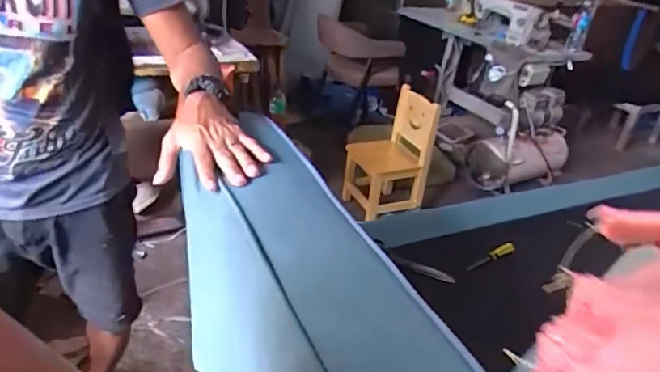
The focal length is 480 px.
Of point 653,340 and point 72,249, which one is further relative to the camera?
point 72,249

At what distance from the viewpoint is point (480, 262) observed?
38.44 inches

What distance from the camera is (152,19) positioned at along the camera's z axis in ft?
2.722

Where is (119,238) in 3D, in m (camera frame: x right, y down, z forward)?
(-0.435, 0.109, 1.000)

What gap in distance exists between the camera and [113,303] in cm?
107.8

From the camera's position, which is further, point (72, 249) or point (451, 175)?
point (451, 175)

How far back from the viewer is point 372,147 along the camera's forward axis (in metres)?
2.425

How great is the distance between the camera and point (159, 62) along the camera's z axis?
185.1cm

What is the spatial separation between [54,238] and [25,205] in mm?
87

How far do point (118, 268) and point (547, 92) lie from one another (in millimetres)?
2180

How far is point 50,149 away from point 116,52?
0.978 ft

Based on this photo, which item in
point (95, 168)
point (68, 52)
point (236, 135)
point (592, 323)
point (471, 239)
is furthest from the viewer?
point (471, 239)

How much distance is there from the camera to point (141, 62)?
186.6cm

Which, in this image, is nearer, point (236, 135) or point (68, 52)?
point (236, 135)

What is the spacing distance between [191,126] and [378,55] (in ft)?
7.624

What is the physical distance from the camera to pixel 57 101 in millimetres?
824

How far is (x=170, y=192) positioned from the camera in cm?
145.3

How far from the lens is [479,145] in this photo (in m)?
2.510

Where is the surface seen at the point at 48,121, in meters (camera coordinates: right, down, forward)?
(-0.470, -0.107, 0.808)

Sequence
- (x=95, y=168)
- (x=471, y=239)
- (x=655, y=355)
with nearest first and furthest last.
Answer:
(x=655, y=355) → (x=95, y=168) → (x=471, y=239)

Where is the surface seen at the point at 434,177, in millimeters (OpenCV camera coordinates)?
(581, -47, 2690)

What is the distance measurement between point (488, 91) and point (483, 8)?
1.427ft

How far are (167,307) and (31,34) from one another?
1202mm
